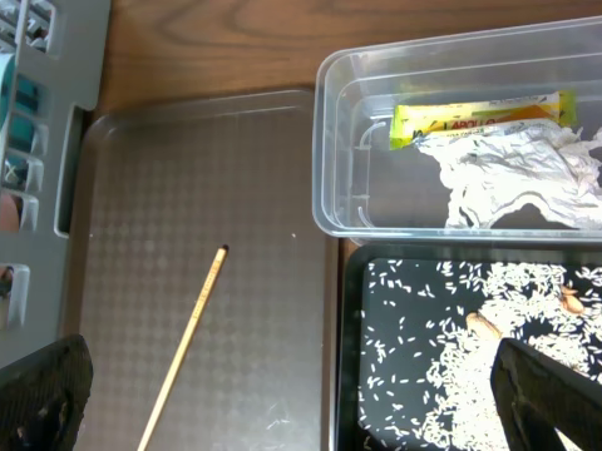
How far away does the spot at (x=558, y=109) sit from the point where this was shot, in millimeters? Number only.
309

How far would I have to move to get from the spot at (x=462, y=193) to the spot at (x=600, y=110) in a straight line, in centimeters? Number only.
12.2

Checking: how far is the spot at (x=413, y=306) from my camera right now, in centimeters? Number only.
34.3

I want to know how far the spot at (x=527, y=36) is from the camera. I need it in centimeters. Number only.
28.2

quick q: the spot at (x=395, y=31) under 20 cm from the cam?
No

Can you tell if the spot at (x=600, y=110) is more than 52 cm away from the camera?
No

